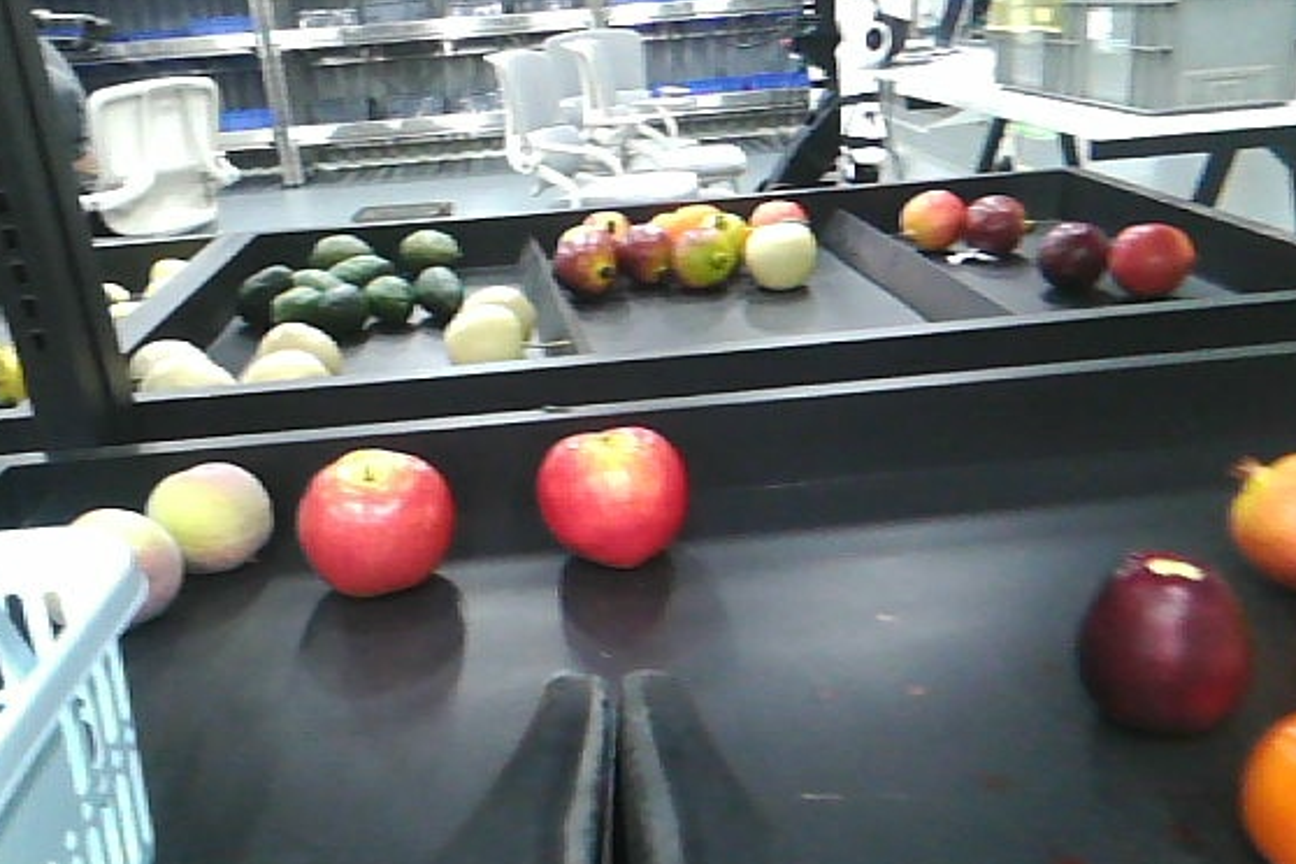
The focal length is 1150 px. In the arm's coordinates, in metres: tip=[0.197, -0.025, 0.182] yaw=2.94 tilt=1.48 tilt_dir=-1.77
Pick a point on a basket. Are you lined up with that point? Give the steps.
Basket: at (15, 844)
Spot straight below the gripper: below the picture
Gap right in the picture ~ -0.202 m
Gap up in the picture ~ 0.194 m
Picture right, in the arm's axes = (cos(yaw), sin(yaw)) = (cos(2.94), sin(2.94)) = (-0.980, 0.200)
Picture up, in the arm's axes = (-sin(yaw), cos(yaw)) = (-0.200, -0.980)
Move = gap right * picture right + gap up * picture up = -0.202 * (-0.980, 0.200) + 0.194 * (-0.200, -0.980) = (0.159, -0.231) m
New position = tip + move = (0.197, -0.025) + (0.159, -0.231) = (0.356, -0.256) m
Length of the move = sqrt(0.159**2 + (-0.231)**2) = 0.280 m
Lined up (within 0.02 m)? 0.280 >= 0.02, so no
